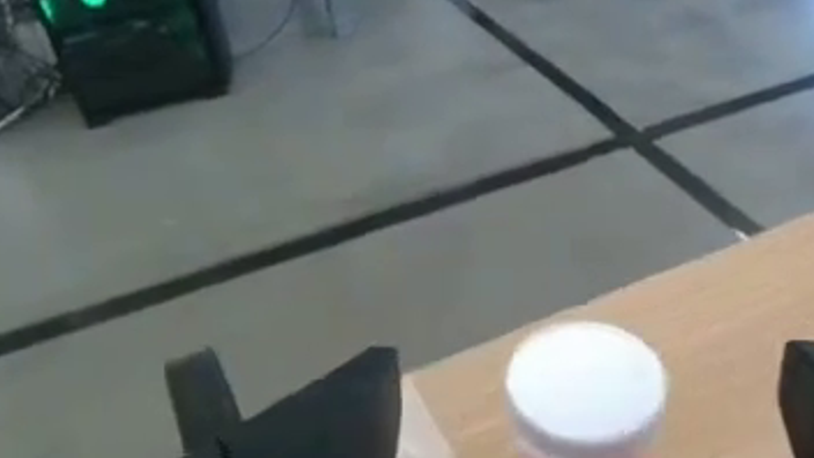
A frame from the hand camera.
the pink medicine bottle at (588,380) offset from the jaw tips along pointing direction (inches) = 0.5
